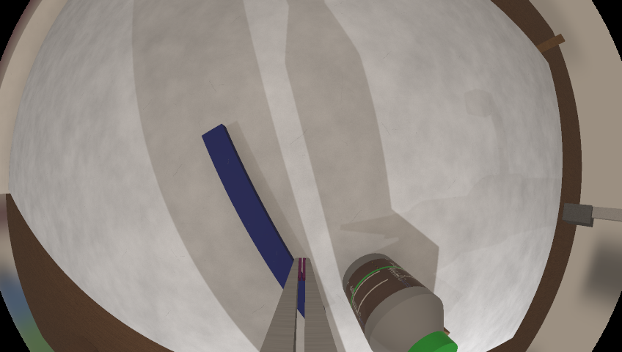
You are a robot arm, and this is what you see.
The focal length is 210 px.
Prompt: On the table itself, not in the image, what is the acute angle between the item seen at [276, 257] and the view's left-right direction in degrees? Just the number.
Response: 63

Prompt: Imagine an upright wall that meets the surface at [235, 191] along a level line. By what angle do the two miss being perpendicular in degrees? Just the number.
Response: 0

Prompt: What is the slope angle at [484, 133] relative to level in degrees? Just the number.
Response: 0

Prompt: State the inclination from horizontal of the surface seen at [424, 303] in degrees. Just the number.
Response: 56

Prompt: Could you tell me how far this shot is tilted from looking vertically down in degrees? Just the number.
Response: 5

